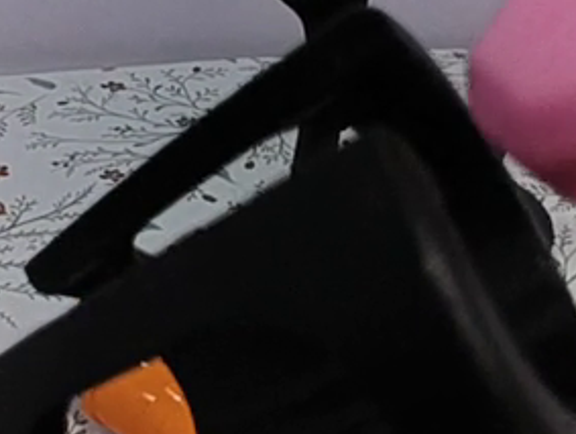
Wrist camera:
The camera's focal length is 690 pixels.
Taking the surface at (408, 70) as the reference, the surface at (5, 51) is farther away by forty-seven centimetres.
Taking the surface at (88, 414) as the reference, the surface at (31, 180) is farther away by fourteen centimetres.
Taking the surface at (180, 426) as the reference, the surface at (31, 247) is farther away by twelve centimetres.
